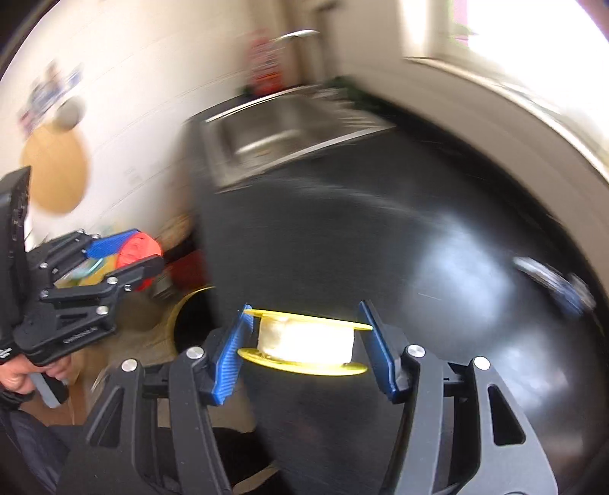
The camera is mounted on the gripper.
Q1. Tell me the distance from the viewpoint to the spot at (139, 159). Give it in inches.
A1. It's about 31.7 inches away.

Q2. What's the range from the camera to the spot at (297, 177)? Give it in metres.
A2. The camera is 0.399 metres from the spot at (297, 177).

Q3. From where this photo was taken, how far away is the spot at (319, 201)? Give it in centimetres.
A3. Somewhere near 35.7 centimetres.

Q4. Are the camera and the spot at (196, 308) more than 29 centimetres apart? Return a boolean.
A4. True

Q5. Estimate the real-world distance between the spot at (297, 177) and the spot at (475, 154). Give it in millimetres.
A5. ~352 millimetres

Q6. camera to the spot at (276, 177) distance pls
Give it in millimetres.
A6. That's 409 millimetres.

